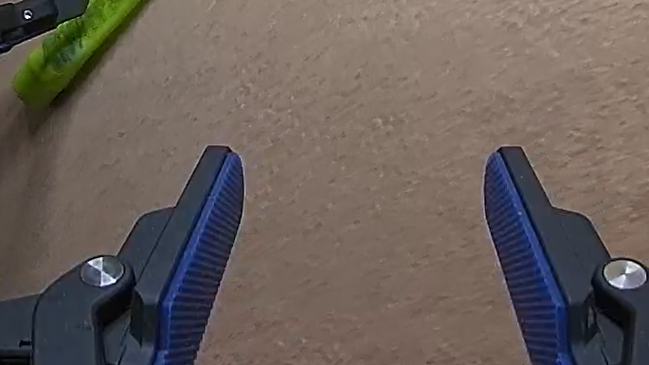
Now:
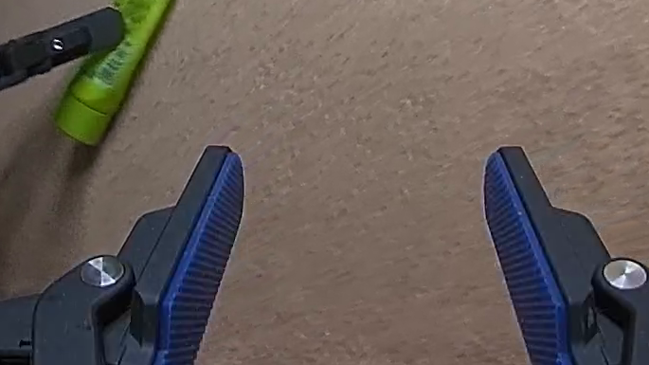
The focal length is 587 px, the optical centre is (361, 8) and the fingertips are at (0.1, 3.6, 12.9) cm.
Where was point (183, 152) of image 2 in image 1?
[168, 168]
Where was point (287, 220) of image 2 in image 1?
[266, 234]
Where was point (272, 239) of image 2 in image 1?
[252, 251]
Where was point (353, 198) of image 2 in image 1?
[328, 212]
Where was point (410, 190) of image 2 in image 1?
[382, 205]
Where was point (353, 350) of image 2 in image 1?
[329, 357]
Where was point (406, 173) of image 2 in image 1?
[378, 188]
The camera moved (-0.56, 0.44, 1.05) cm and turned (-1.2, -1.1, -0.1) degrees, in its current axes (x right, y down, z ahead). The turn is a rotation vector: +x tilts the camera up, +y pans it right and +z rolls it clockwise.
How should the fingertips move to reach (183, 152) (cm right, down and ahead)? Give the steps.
Same point in image 1: (168, 168)
Lens distortion: too large to triangulate
Depth ~ 25.1 cm
Right of the camera ~ -8.1 cm
Down from the camera ~ 6.5 cm
Offset = (right, down, depth) - fingertips = (-8.1, 6.5, 25.1) - (0.1, 3.6, 12.9) = (-8.2, 2.9, 12.2) cm
Between the fingers? no
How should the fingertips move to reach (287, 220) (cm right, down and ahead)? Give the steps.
Same point in image 1: (266, 234)
Lens distortion: too large to triangulate
Depth ~ 21.2 cm
Right of the camera ~ -2.8 cm
Down from the camera ~ 8.1 cm
Offset = (right, down, depth) - fingertips = (-2.8, 8.1, 21.2) - (0.1, 3.6, 12.9) = (-2.9, 4.5, 8.3) cm
Between the fingers? no
